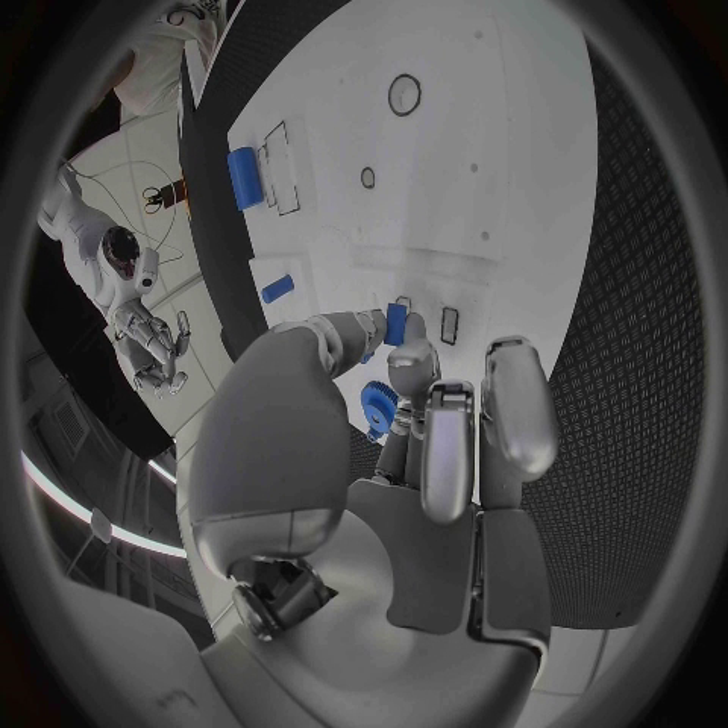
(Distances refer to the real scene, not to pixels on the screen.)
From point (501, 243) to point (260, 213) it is 10.7 inches.
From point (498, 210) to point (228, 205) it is 16.8 inches.
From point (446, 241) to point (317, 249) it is 5.1 inches.
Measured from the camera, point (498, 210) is 3.3 inches away.
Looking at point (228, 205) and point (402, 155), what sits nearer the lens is point (402, 155).
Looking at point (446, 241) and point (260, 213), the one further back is point (260, 213).
